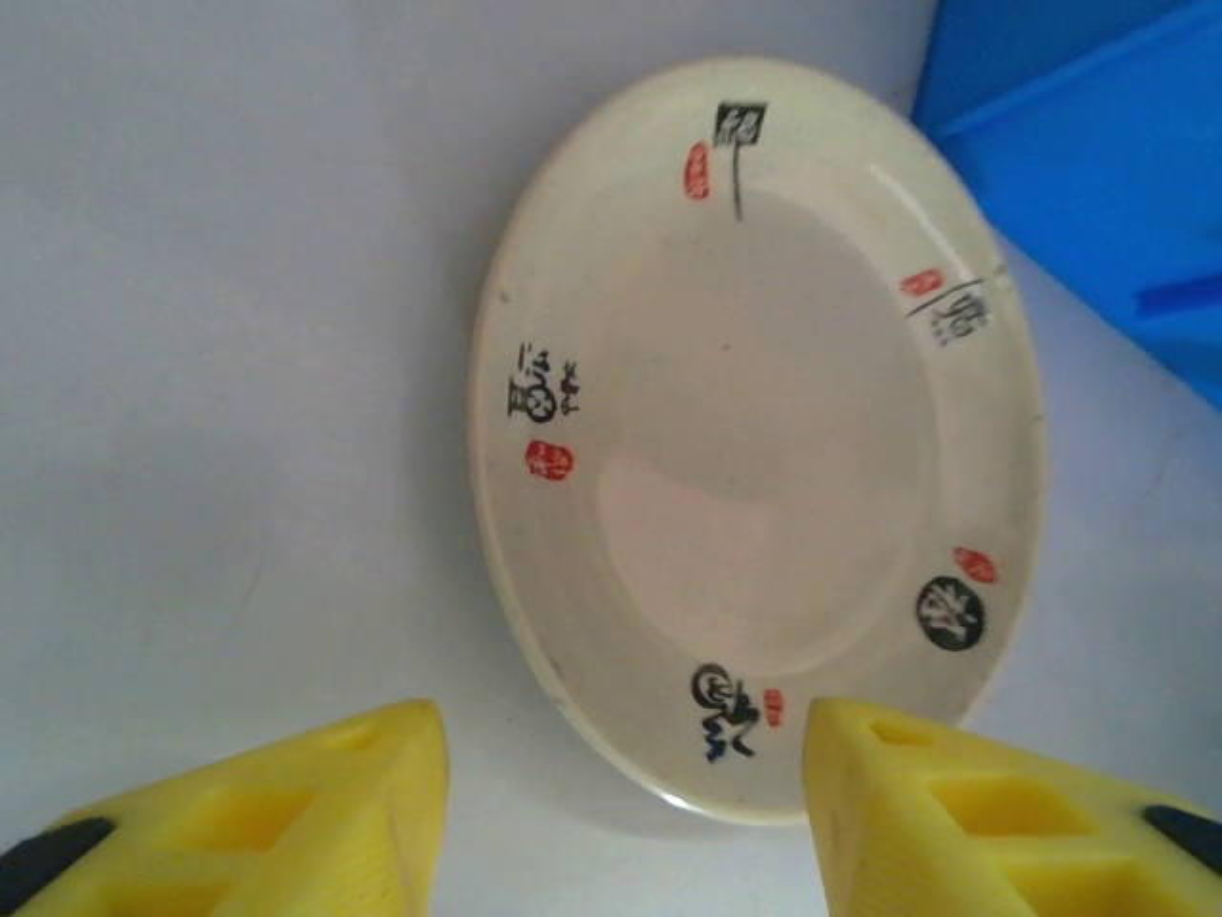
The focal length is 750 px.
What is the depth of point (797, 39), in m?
0.176
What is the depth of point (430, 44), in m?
0.132
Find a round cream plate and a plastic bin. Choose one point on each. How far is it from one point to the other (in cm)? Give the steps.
Round cream plate: pixel (757, 419), depth ≈ 16.2 cm
Plastic bin: pixel (1075, 113), depth ≈ 16.0 cm
Difference in the image plane ≈ 9.5 cm
Depth difference = 16.2 - 16.0 = 0.2 cm
Distance = √(difference in the image plane² + depth difference²) = √(9.5² + 0.2²) = 9.5 cm
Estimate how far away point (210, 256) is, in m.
0.113
